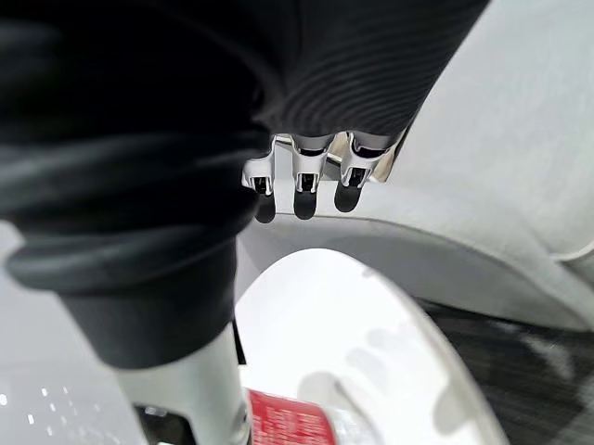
[request] What's the camera's distance to the surface at 570,18?
[reply] 331 millimetres
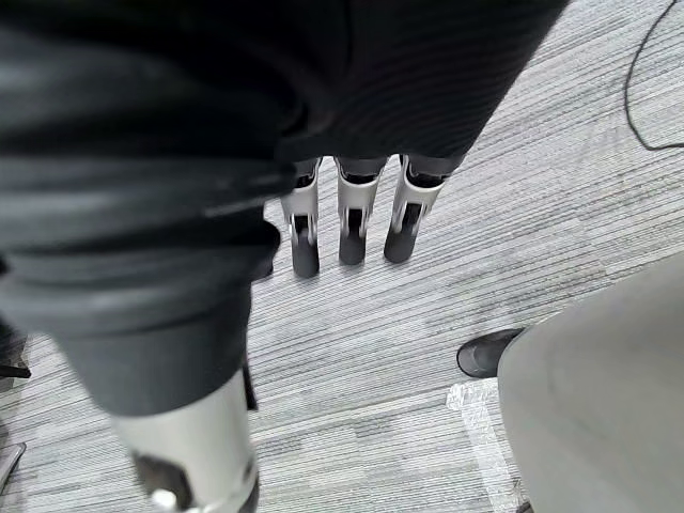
[request] What's the camera's distance to the surface at 174,395?
[reply] 57 millimetres
